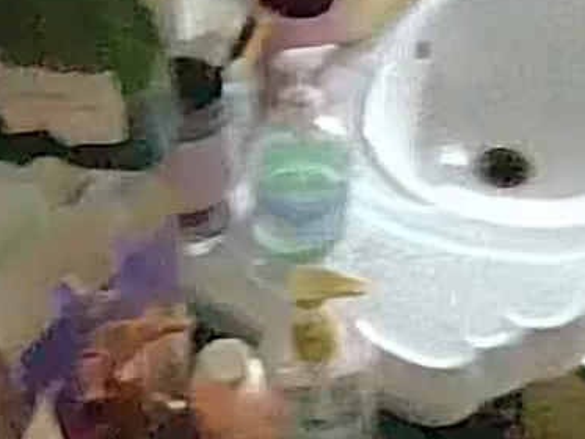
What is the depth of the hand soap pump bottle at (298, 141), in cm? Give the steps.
Endpoints: (304, 48), (304, 264)
Actual span ~ 17.4 cm
Span in the image = 264 - 48 = 216 px
Focal length ~ 1120 px
Distance = focal length * actual span / span in the image = 1120 * 17.4 / 216 = 90.2 cm
